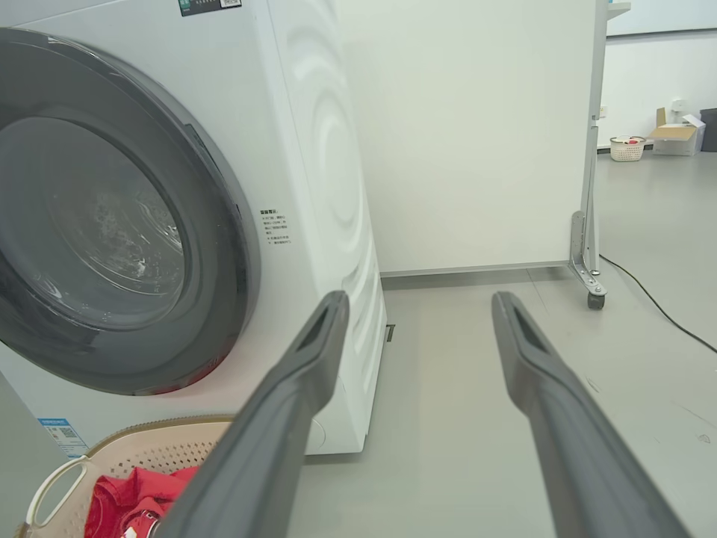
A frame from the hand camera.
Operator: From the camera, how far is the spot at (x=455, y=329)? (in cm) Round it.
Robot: 98 cm
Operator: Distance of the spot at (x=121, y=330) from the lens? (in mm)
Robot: 580 mm
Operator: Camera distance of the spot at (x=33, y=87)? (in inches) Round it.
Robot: 17 in
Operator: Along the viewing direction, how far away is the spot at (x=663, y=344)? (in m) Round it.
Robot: 0.74 m
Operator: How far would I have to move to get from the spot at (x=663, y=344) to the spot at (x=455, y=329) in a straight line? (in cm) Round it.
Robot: 49 cm
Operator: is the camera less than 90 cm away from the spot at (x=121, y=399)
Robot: yes
